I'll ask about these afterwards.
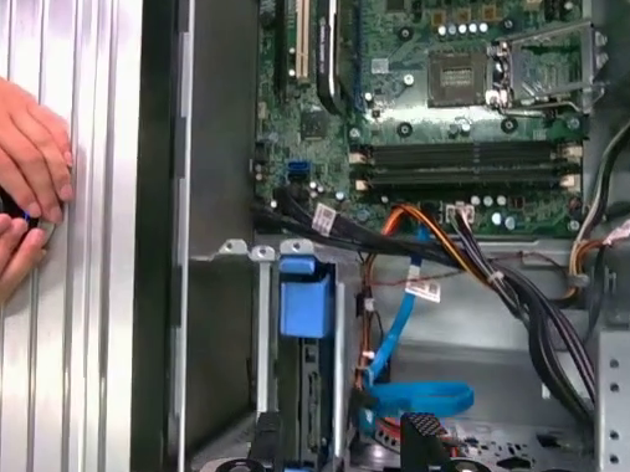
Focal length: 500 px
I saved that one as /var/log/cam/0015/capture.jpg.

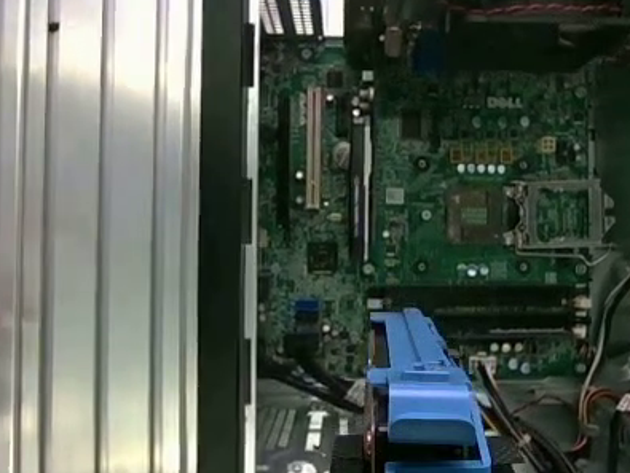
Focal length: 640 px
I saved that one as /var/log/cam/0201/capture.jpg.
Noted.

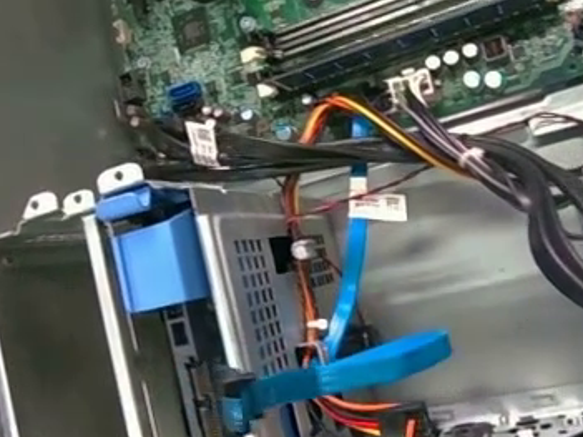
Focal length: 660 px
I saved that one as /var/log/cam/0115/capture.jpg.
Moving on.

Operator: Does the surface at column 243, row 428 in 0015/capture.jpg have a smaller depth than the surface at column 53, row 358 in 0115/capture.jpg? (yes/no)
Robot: no
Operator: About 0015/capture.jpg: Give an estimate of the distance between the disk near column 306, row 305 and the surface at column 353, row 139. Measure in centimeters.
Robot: about 18 cm
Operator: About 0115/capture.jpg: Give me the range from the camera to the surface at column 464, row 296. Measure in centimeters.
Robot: about 33 cm
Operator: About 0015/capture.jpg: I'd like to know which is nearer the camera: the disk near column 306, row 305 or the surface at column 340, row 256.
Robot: the disk near column 306, row 305
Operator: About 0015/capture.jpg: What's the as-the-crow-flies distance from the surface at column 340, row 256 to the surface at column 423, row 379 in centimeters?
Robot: about 15 cm
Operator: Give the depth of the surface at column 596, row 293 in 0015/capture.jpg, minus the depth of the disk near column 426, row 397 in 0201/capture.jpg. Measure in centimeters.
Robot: 15 cm
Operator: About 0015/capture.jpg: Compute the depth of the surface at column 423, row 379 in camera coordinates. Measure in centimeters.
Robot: about 38 cm
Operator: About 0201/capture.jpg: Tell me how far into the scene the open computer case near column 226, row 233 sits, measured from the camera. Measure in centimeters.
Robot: about 30 cm
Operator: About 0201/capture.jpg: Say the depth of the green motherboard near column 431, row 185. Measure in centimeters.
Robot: about 46 cm
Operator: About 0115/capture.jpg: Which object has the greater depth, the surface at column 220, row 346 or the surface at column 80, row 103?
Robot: the surface at column 80, row 103
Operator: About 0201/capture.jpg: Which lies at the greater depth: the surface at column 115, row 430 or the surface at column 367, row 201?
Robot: the surface at column 115, row 430
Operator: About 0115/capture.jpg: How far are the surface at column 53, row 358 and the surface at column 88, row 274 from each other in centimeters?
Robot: about 5 cm
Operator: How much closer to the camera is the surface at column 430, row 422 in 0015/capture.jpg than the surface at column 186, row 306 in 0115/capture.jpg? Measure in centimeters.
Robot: 7 cm
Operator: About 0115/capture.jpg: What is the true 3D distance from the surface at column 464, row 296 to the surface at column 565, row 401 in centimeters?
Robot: about 7 cm
